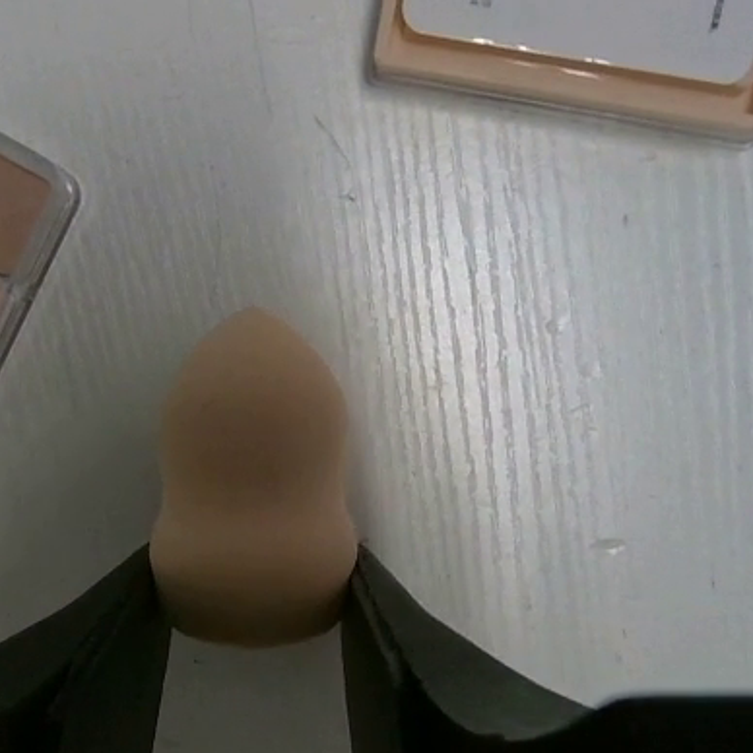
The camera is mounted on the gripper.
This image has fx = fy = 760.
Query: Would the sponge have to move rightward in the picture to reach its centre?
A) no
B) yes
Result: B) yes
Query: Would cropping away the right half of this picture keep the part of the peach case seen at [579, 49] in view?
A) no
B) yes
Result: A) no
